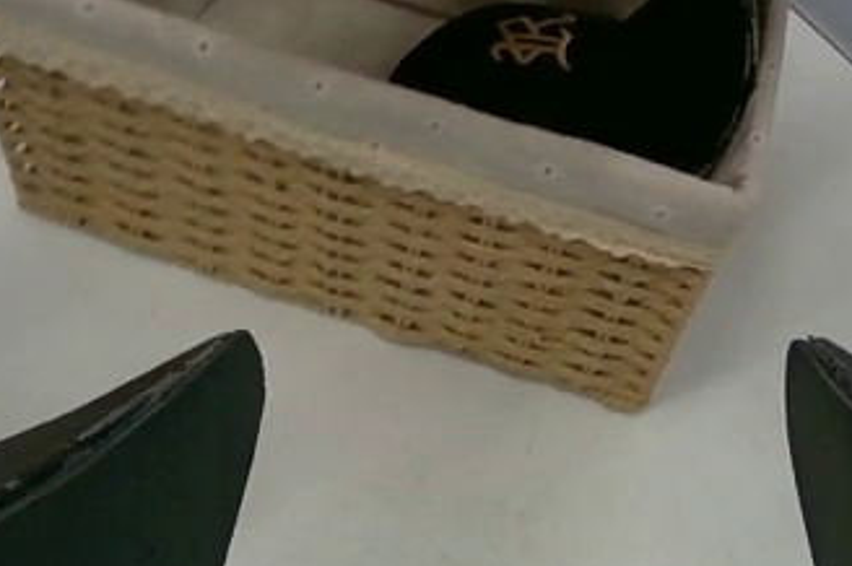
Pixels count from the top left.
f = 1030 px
Taking rightward in the camera view as positive, is the sideways position of the black cap at [655, 84] minus that of the gripper negative or positive?
positive
In standard image coordinates, is the x value of the woven wicker basket at [198, 110] greater than half the image width?
no
Which side of the frame should the arm head for if it wants to touch the woven wicker basket at [198, 110]: right or left?
left
